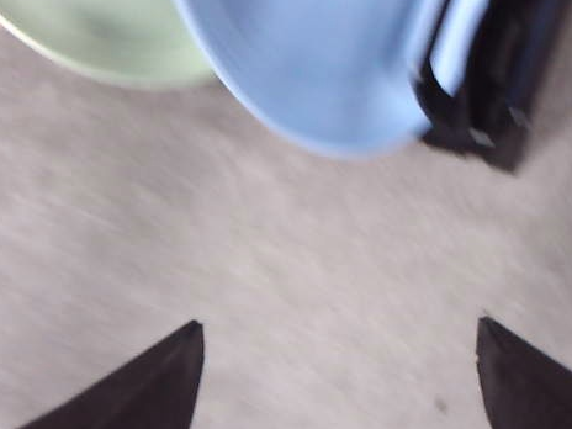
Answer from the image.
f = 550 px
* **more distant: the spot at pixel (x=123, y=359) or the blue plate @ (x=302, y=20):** spot at pixel (x=123, y=359)
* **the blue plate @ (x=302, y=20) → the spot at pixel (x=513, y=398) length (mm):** 231
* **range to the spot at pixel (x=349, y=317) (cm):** 31
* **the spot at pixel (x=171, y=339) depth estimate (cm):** 11
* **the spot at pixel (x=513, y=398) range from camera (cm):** 10
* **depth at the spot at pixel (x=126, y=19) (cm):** 32
